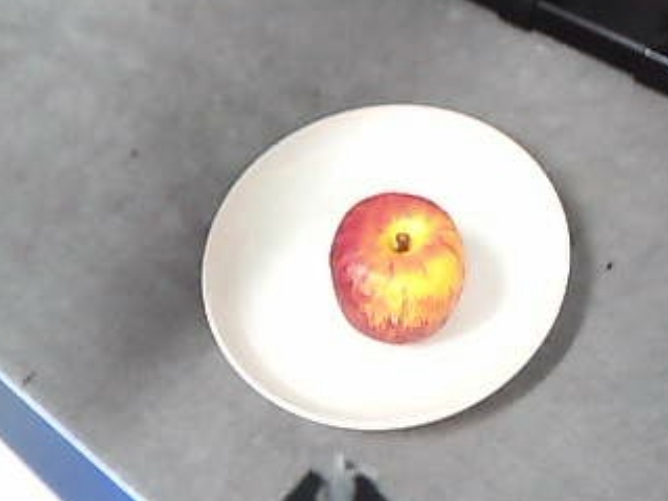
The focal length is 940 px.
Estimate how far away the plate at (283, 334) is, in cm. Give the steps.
Real size ≈ 19.8 cm
Edges: (204, 267), (568, 267)
Apparent size = 568 − 204 = 364 px
Depth = focal length × real size ÷ apparent size = 940 × 19.8 ÷ 364 = 51.1 cm
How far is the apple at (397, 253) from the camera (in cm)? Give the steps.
Real size ≈ 7.5 cm
Edges: (397, 193), (397, 342)
Apparent size = 342 − 193 = 149 px
Depth = focal length × real size ÷ apparent size = 940 × 7.5 ÷ 149 = 47.3 cm
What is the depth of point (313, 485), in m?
0.118
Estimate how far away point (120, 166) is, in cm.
59.4
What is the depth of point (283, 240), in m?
0.543
